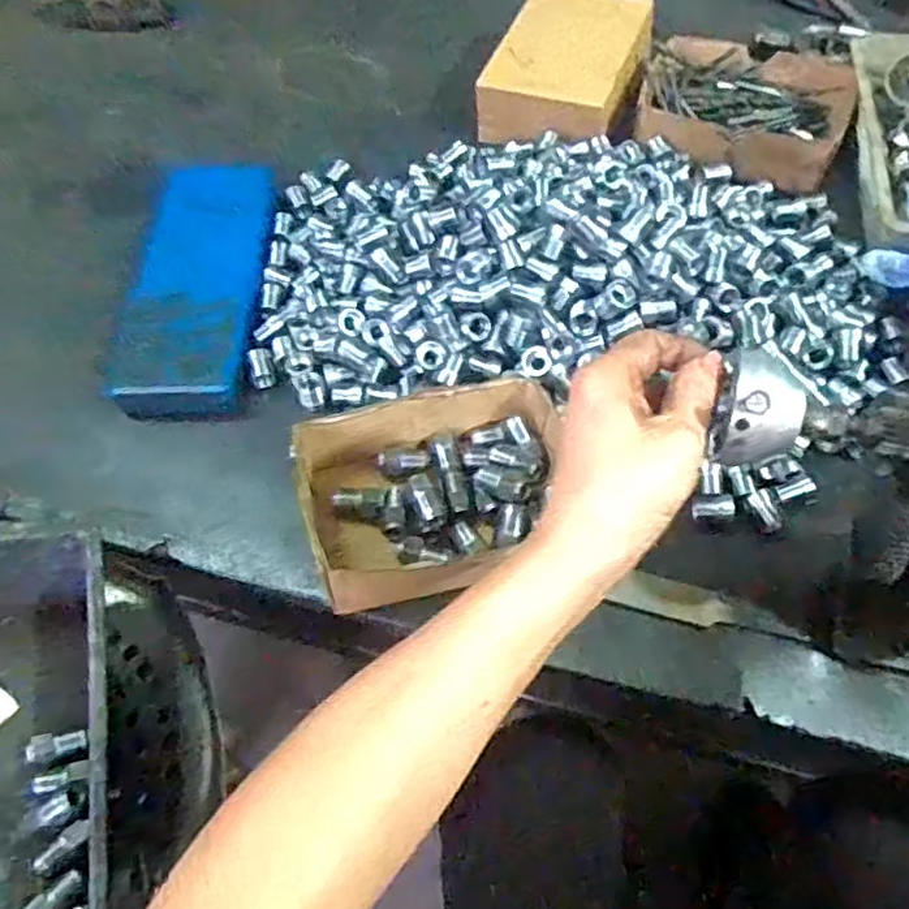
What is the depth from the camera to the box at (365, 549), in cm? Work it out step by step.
Edges: (297, 500), (558, 442)
True size parallel to the image plane ≈ 17.1 cm
Apparent size = √((558 − 297)² + (500 − 442)²) = 267 px
Focal length ≈ 760 px
Depth = focal length × true size / apparent size = 760 × 17.1 / 267 = 48.7 cm
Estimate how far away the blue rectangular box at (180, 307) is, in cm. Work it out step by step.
Edges: (214, 165), (166, 418)
True size parallel to the image plane ≈ 20.1 cm
Apparent size = √((214 − 166)² + (418 − 165)²) = 258 px
Depth = focal length × true size / apparent size = 760 × 20.1 / 258 = 59.2 cm
